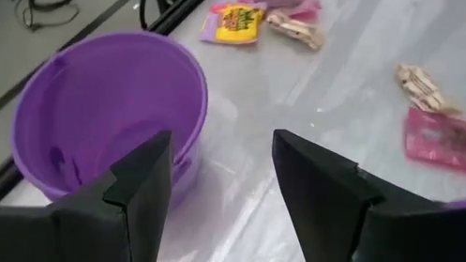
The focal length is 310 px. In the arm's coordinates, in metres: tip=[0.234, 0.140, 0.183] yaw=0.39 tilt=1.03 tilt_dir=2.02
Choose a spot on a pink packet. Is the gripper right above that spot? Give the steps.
Pink packet: pixel (441, 144)
Spot straight below the gripper: (231, 259)
Gap right in the image ≈ 0.206 m
Gap up in the image ≈ 0.091 m
Image right, in the arm's axes = (cos(yaw), sin(yaw)) = (cos(0.39), sin(0.39)) = (0.925, 0.380)
Image up, in the arm's axes = (-sin(yaw), cos(yaw)) = (-0.380, 0.925)
Move = gap right · image right + gap up · image up = 0.206 · (0.925, 0.380) + 0.091 · (-0.380, 0.925) = (0.156, 0.162) m
New position = tip + move = (0.234, 0.140) + (0.156, 0.162) = (0.390, 0.302) m
Distance to move = √(0.156² + 0.162²) = 0.225 m
Lined up (within 0.02 m)? 0.225 ≥ 0.02, so no
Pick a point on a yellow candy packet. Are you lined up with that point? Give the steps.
Yellow candy packet: pixel (230, 27)
Spot straight below the gripper: (231, 259)
Gap right in the image ≈ 0.019 m
Gap up in the image ≈ 0.274 m
Image right, in the arm's axes = (cos(yaw), sin(yaw)) = (cos(0.39), sin(0.39)) = (0.925, 0.380)
Image up, in the arm's axes = (-sin(yaw), cos(yaw)) = (-0.380, 0.925)
Move = gap right · image right + gap up · image up = 0.019 · (0.925, 0.380) + 0.274 · (-0.380, 0.925) = (-0.087, 0.261) m
New position = tip + move = (0.234, 0.140) + (-0.087, 0.261) = (0.147, 0.401) m
Distance to move = √((-0.087)² + 0.261²) = 0.275 m
Lined up (within 0.02 m)? 0.275 ≥ 0.02, so no
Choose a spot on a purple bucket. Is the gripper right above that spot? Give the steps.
Purple bucket: pixel (117, 89)
Spot straight below the gripper: (231, 259)
Gap right in the image ≈ -0.100 m
Gap up in the image ≈ 0.138 m
Image right, in the arm's axes = (cos(yaw), sin(yaw)) = (cos(0.39), sin(0.39)) = (0.925, 0.380)
Image up, in the arm's axes = (-sin(yaw), cos(yaw)) = (-0.380, 0.925)
Move = gap right · image right + gap up · image up = -0.100 · (0.925, 0.380) + 0.138 · (-0.380, 0.925) = (-0.145, 0.090) m
New position = tip + move = (0.234, 0.140) + (-0.145, 0.090) = (0.089, 0.230) m
Distance to move = √((-0.145)² + 0.090²) = 0.171 m
Lined up (within 0.02 m)? 0.171 ≥ 0.02, so no
